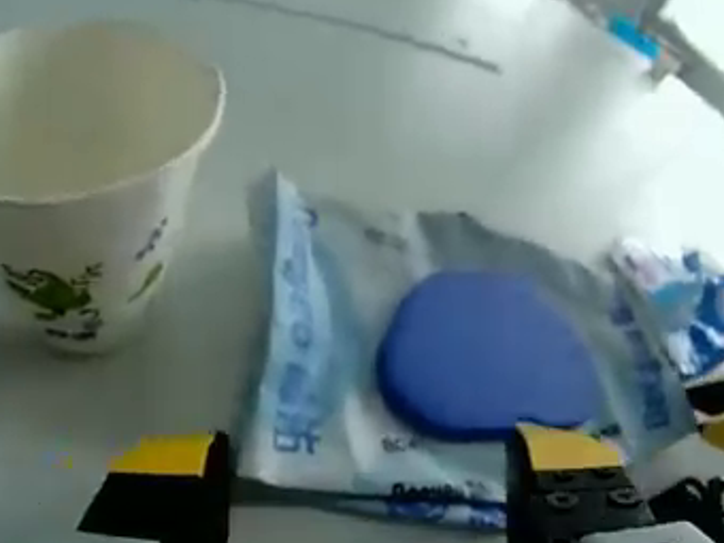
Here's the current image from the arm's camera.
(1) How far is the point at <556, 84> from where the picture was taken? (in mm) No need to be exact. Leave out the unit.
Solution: 434
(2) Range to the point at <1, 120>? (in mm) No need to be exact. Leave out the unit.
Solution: 82
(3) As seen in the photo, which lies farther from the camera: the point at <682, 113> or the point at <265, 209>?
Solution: point at <682, 113>
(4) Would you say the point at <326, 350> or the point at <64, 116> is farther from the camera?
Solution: point at <326, 350>
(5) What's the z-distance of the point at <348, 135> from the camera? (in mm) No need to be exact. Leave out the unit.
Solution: 233
